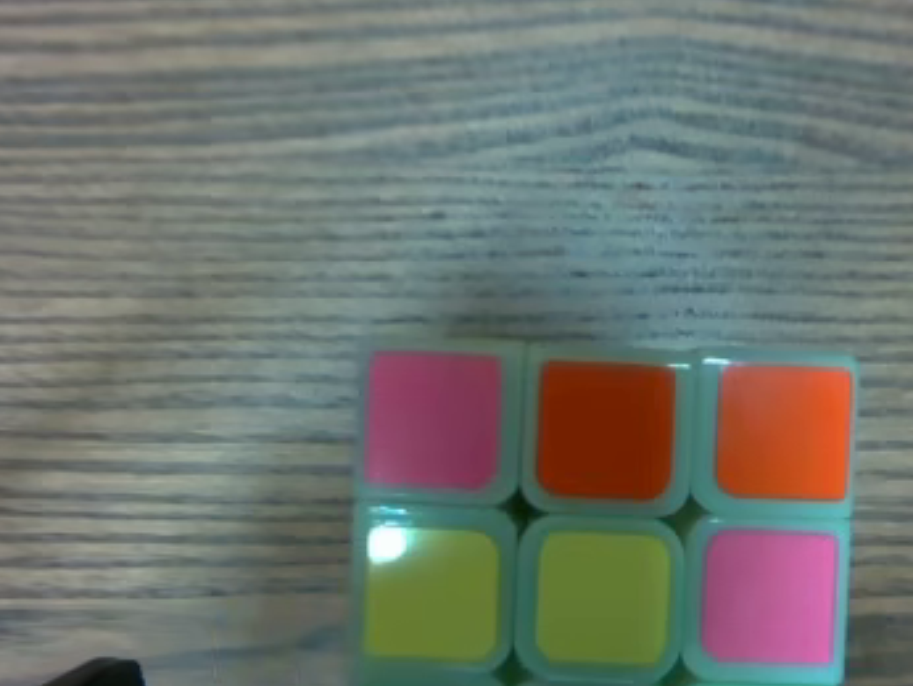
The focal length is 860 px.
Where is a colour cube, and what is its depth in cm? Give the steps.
Pixel: (605, 558)
Edge pixels: (351, 579), (846, 602)
Size in the image = sqrt((846 - 351)**2 + (602 - 579)**2) = 496 px
Real size ~ 5.4 cm
Depth = focal length * real size / size in the image = 860 * 5.4 / 496 = 9.4 cm
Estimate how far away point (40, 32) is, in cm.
14.8
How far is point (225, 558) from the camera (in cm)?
15.0
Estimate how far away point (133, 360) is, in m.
0.149
